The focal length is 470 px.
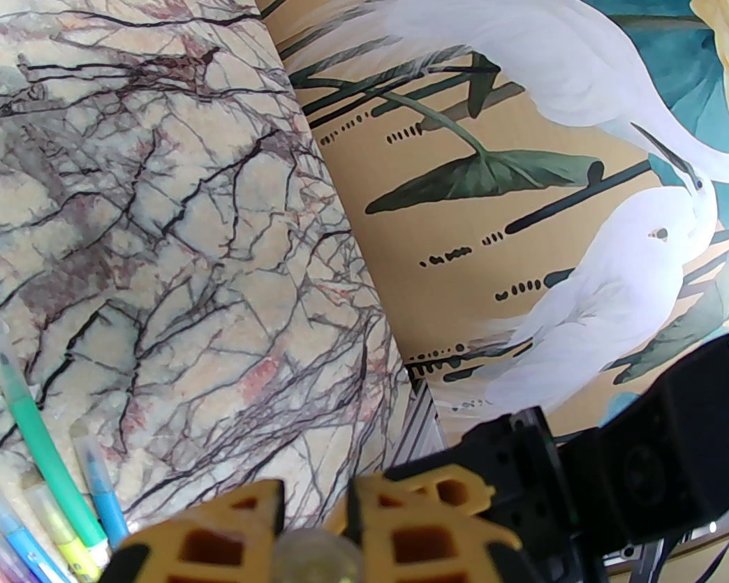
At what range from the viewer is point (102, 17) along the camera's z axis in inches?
11.90

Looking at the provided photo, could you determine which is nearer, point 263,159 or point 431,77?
point 263,159

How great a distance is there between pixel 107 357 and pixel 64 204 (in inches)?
4.06

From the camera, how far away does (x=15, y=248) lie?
0.212m

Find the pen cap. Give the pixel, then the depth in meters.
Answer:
(319,572), 0.061 meters

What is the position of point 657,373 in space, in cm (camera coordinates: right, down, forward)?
(49.1, 14.2, 64.1)

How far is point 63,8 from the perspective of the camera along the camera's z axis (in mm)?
261

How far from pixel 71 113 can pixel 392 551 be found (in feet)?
1.102

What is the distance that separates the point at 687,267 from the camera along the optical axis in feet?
1.894

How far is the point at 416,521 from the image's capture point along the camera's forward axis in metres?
0.072

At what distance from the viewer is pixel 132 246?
0.299m

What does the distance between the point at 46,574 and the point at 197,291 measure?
0.246 meters

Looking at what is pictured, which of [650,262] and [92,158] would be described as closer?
[92,158]

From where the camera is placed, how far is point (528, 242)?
645 mm

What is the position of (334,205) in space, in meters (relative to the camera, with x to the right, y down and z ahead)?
(-0.040, -0.114, 0.616)

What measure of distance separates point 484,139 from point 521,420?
0.528 metres

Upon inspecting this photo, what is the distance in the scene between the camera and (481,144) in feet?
2.031

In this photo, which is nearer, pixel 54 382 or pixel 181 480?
pixel 54 382
